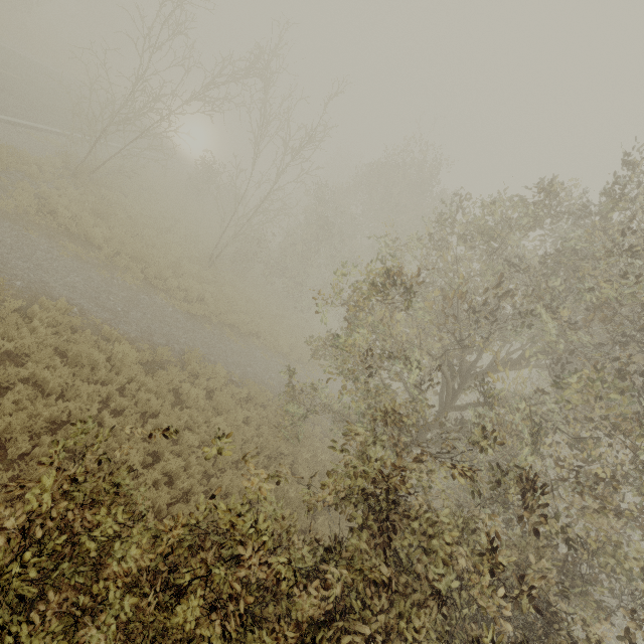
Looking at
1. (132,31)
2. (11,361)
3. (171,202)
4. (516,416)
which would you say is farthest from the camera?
(132,31)

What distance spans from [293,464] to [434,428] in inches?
205

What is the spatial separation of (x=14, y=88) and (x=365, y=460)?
904 inches

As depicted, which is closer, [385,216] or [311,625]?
[311,625]

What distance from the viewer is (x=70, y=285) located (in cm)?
977

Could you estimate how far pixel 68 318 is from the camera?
8102 millimetres

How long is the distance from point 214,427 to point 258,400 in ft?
8.52

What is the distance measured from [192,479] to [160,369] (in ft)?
12.3

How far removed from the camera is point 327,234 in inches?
787

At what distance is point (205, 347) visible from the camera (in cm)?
1271

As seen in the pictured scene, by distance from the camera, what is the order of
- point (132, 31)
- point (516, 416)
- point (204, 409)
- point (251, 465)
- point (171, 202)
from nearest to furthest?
point (251, 465) < point (516, 416) < point (204, 409) < point (171, 202) < point (132, 31)

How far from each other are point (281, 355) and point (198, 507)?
558 inches

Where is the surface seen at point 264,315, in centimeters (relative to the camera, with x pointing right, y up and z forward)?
(-336, 38, 1872)

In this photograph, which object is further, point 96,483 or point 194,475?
point 194,475

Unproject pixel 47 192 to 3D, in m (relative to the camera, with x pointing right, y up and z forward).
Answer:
(-10.02, 4.72, 11.77)

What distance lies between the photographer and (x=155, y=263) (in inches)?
562

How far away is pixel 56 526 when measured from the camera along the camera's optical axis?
3.15 metres

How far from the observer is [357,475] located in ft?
13.1

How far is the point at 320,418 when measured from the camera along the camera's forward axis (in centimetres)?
1555

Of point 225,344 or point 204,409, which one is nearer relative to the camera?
point 204,409

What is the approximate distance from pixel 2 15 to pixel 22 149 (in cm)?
1988

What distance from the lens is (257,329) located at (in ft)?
55.2

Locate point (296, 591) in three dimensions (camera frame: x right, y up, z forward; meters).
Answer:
(-0.28, -2.92, 3.49)
